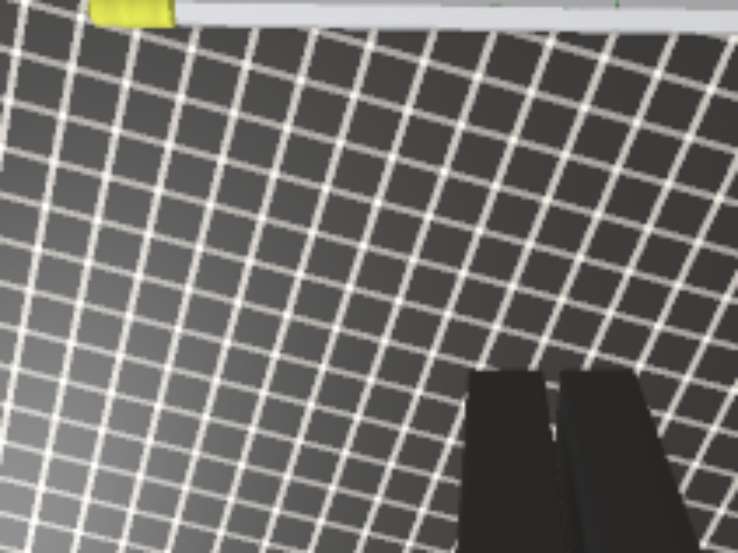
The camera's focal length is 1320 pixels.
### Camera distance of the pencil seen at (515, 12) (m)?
0.217 m

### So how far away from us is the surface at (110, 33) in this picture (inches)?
9.1 in

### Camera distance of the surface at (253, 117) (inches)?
9.4 in

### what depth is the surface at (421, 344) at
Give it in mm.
264 mm

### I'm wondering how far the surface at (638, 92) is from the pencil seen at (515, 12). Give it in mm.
30 mm

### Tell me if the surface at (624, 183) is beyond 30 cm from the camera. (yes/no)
No

